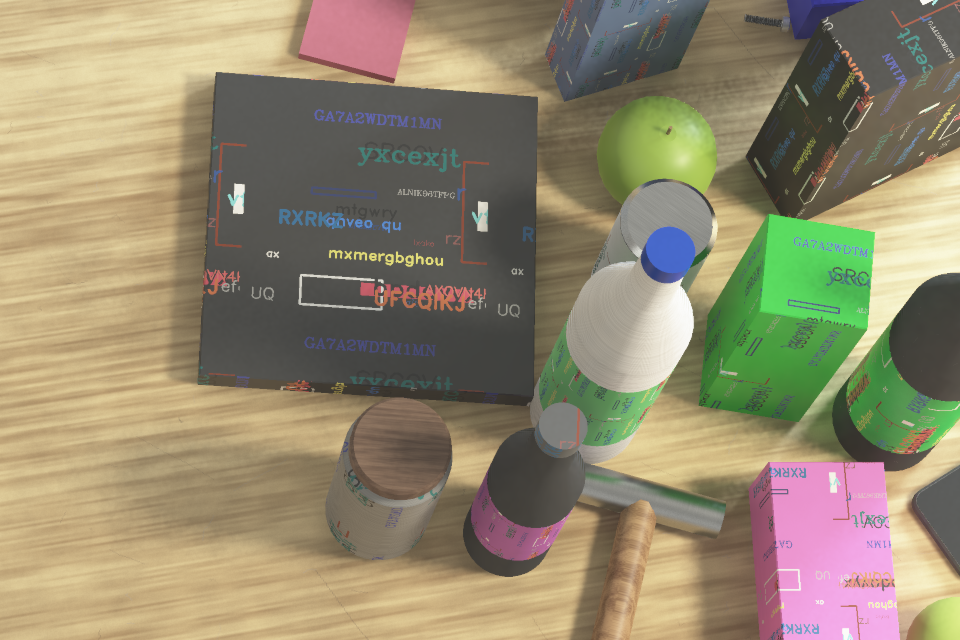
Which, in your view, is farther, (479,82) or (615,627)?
(479,82)

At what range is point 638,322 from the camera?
6.136 ft

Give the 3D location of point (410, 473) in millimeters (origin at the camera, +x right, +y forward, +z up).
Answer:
(-44, 1901, -96)

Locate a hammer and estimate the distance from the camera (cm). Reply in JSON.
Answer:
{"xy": [637, 536], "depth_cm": 203.5}

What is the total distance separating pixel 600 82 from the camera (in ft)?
7.083

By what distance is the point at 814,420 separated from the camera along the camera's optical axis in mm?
2110

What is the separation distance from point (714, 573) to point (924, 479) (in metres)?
0.168

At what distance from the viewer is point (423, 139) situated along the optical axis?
2.120m

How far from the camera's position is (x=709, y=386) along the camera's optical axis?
2.069 meters

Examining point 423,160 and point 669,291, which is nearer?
point 669,291

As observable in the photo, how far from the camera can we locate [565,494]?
6.237 feet

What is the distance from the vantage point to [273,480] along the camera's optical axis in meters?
2.040

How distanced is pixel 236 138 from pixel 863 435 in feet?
1.567

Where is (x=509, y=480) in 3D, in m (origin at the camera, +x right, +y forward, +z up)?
(0.018, 1.900, -0.101)

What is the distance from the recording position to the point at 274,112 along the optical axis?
2.112 metres

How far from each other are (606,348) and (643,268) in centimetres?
9.0

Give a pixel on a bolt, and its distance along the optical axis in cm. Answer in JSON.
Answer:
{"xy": [770, 21], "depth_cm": 220.7}

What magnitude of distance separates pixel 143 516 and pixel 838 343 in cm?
47.4

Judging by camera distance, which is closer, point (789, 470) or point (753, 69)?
point (789, 470)
